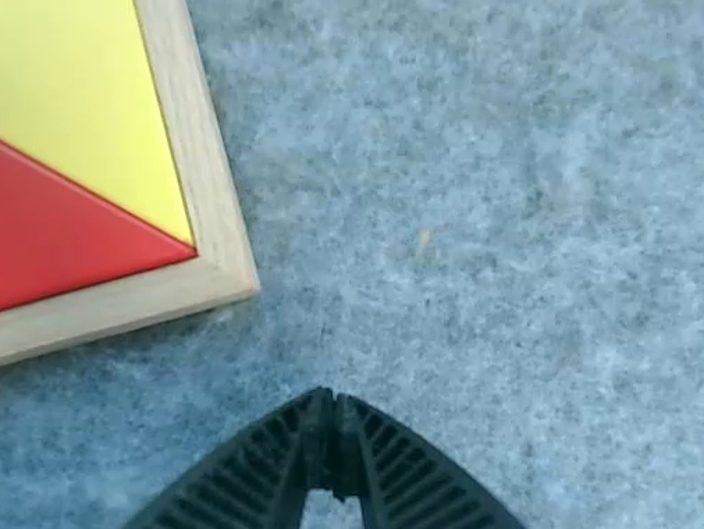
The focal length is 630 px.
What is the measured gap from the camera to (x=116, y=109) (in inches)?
5.49

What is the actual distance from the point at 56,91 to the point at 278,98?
0.047m

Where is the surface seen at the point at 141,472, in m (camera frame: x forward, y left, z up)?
(0.134, 0.045, -0.044)

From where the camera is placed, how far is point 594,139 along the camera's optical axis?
5.70 inches

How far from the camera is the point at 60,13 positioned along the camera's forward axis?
0.470 feet

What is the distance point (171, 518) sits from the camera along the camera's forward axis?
89 millimetres

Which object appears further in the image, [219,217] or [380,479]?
[219,217]

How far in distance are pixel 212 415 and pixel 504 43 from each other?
0.356ft

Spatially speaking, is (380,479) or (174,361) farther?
(174,361)

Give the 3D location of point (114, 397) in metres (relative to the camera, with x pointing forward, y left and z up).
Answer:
(0.137, 0.051, -0.029)

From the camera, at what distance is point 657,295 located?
0.138 metres

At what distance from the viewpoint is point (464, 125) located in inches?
5.76

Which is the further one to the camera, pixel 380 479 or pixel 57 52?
pixel 57 52

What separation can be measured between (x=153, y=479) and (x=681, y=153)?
0.453ft

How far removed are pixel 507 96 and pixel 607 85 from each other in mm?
24

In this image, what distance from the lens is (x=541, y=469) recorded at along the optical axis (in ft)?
0.436

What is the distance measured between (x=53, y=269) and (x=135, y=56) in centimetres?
4.9

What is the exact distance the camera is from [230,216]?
13.6 cm

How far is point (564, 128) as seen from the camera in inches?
5.73

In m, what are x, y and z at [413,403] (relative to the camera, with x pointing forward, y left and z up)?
(0.136, -0.014, -0.030)

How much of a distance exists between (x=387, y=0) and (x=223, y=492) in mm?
116
